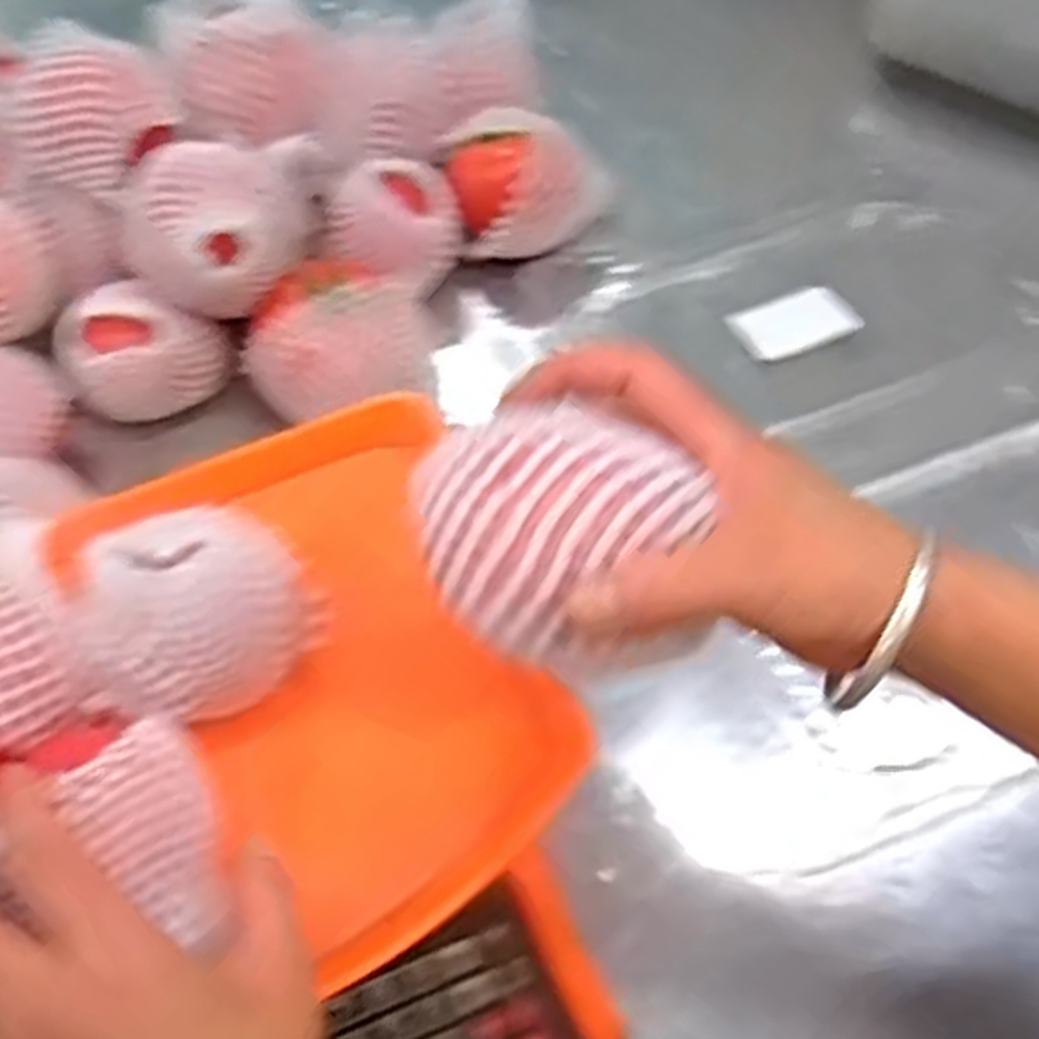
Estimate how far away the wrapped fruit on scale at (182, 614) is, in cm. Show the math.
Edge pixels: (69, 617), (324, 617)
Physical span ~ 9.5 cm
Span in the image = 324 - 69 = 255 px
Focal length ~ 1180 px
Distance from the camera = focal length * physical span / span in the image = 1180 * 9.5 / 255 = 44.0 cm
